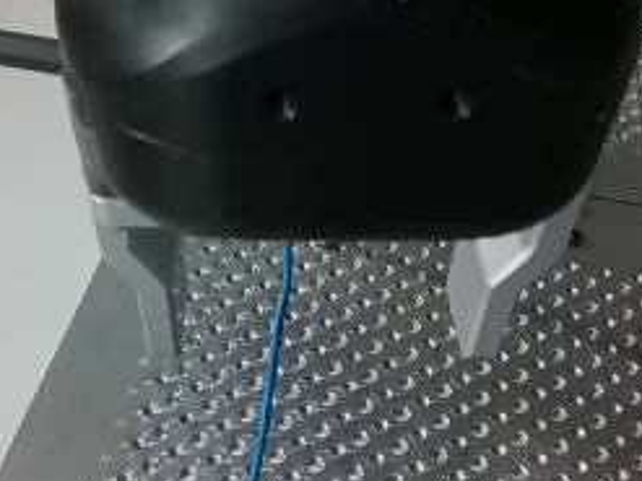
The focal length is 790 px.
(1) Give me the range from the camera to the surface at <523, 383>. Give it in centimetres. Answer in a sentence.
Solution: The surface at <523, 383> sits 43.8 cm from the camera.
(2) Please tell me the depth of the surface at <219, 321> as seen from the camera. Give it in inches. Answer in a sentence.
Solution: The distance between the lens and the surface at <219, 321> is 17.7 in.
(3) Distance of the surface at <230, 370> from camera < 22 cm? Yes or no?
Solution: no
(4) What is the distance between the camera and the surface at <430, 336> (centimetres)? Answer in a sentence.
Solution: The surface at <430, 336> is at a depth of 45.6 cm.
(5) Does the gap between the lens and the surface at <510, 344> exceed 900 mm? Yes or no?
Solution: no
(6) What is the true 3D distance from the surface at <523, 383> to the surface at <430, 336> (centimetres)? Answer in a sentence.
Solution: The surface at <523, 383> and the surface at <430, 336> sit about 5.6 cm from each other.
